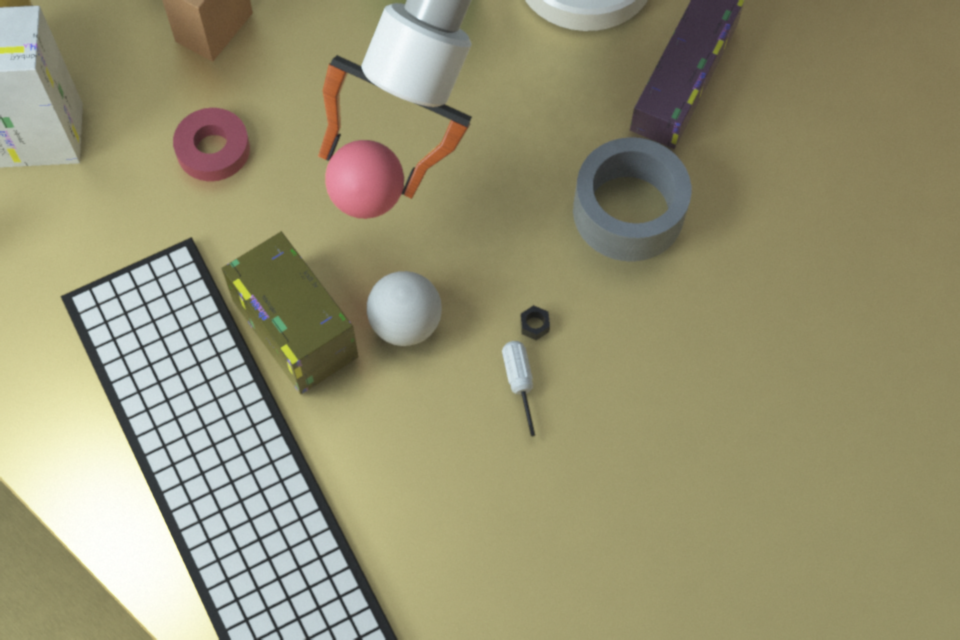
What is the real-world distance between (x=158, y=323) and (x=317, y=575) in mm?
276

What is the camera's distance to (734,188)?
1382 mm

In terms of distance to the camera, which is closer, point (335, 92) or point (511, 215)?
point (335, 92)

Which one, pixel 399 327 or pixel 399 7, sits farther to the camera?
pixel 399 327

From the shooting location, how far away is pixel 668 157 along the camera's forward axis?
4.396 ft

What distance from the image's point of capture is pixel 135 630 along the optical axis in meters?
2.113

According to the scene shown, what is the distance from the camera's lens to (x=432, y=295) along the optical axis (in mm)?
1272

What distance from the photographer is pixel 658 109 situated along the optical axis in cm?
136.9

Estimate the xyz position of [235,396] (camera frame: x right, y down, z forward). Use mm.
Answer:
(-215, 67, 1271)

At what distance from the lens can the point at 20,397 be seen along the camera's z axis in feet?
4.222

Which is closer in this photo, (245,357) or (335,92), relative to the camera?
(335,92)

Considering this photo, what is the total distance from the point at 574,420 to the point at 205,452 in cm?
32.4

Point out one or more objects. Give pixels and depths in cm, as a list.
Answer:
- ball [364, 179]: 119.0 cm

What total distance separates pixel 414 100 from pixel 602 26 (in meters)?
0.355

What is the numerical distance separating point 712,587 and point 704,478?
0.316 ft

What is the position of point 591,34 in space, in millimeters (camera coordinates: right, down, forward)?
(112, -287, 1453)

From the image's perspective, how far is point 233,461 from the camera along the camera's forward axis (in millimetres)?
1247

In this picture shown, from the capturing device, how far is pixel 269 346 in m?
1.284
